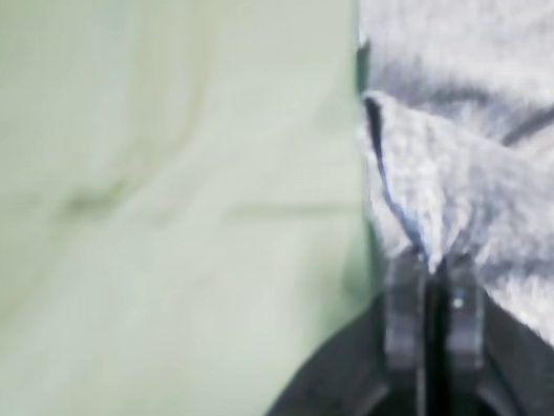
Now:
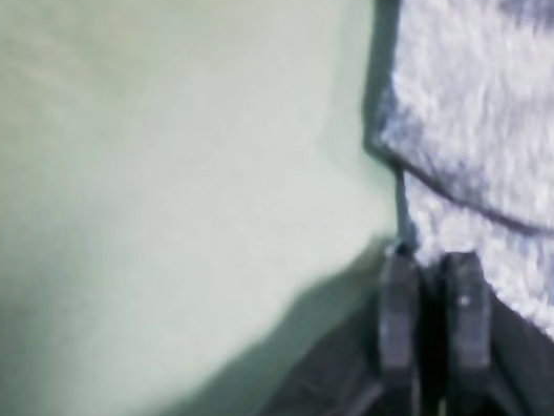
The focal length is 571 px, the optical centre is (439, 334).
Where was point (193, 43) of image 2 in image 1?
[250, 283]
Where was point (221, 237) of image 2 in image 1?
[279, 375]
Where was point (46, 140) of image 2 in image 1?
[193, 351]
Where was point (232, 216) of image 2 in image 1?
[283, 363]
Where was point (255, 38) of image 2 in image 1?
[279, 269]
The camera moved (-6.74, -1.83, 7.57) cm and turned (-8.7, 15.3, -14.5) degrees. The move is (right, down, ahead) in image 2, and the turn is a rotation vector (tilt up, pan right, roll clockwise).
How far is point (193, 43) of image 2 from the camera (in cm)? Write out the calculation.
Same point in image 1: (250, 283)
Lens distortion: small
Without the rotation = (250, 283) rotated by (8.7, -15.3, 14.5) degrees = (86, 105)
Disparity in x = 86 - 193 = -107 px
Pixels from centre = 86 - 439 = -353 px
Depth = (focal length * move right - pixels from centre * move ahead) / disparity = (571 * (-6.74) - (-353) * 7.57) / (-107) = (-3848.54 - (-2672.21)) / (-107) = -1176.33 / (-107) = 11.0 cm
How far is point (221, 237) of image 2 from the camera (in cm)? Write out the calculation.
Same point in image 1: (279, 375)
Lens distortion: small
Without the rotation = (279, 375) rotated by (8.7, -15.3, 14.5) degrees = (102, 220)
Disparity in x = 102 - 221 = -119 px
Pixels from centre = 102 - 439 = -337 px
Depth = (focal length * move right - pixels from centre * move ahead) / disparity = (571 * (-6.74) - (-337) * 7.57) / (-119) = (-3848.54 - (-2551.09)) / (-119) = -1297.45 / (-119) = 10.9 cm
